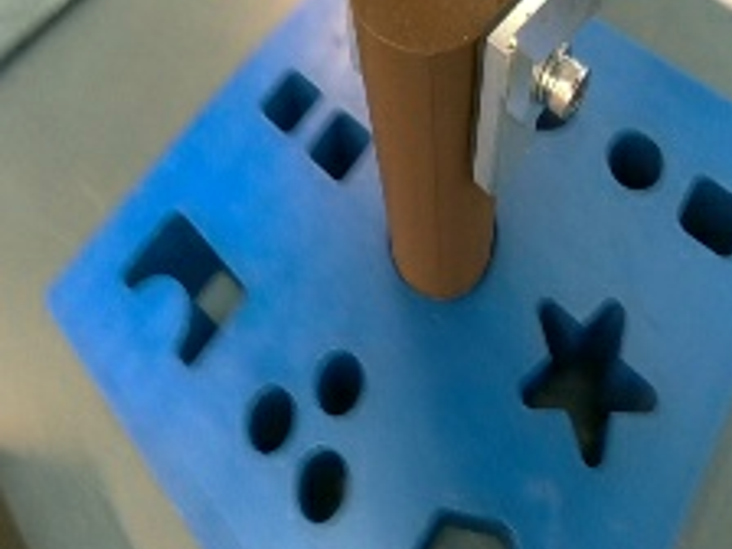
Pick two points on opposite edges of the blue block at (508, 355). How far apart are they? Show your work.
Actual size ≈ 24.1 cm
Edges: (128, 199), (715, 440)
Apparent size = √((715 - 128)² + (440 - 199)²) = 635 px
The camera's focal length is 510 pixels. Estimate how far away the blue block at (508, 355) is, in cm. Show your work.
Depth = focal length × actual size / apparent size = 510 × 24.1 / 635 = 19.4 cm
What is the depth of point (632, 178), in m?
0.229
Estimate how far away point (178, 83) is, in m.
0.314
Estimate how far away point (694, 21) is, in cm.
29.7
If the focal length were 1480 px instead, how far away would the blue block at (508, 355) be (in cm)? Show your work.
Depth = focal length × actual size / apparent size = 1480 × 24.1 / 635 = 56.2 cm
